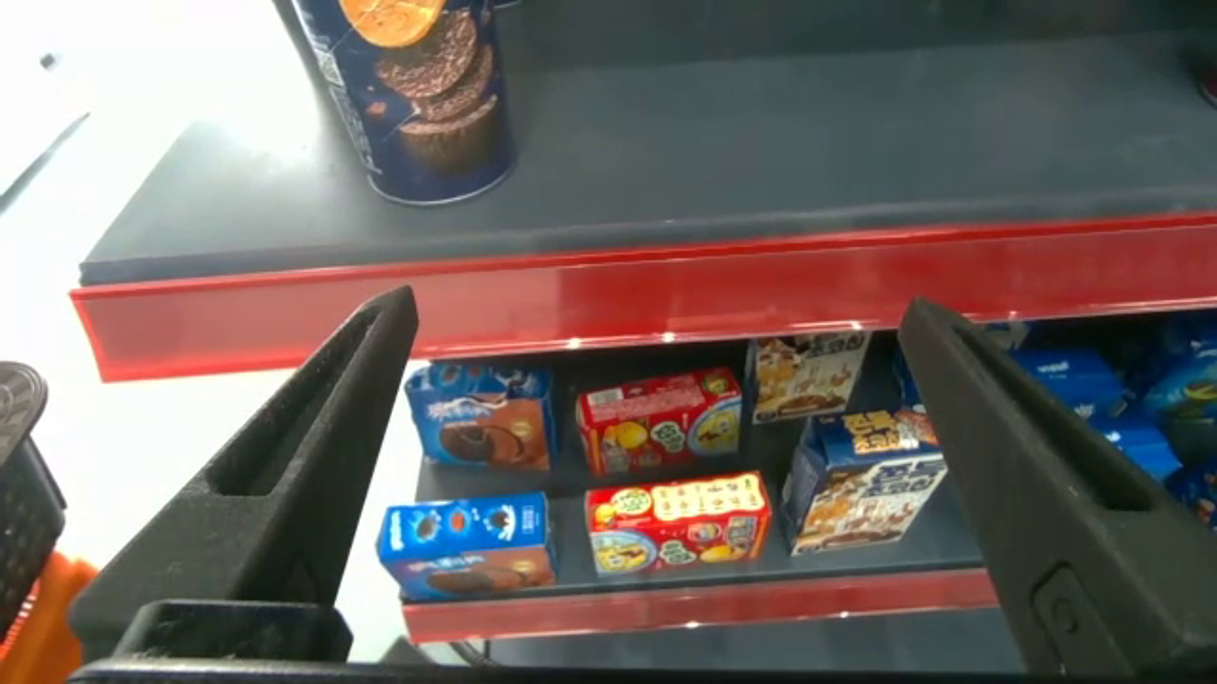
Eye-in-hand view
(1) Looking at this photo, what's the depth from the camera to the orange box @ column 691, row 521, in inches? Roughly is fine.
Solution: 20
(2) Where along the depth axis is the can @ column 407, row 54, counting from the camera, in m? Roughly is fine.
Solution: 0.21
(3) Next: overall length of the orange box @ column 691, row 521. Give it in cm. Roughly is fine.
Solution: 15
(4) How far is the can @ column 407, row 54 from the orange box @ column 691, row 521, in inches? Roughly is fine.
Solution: 16
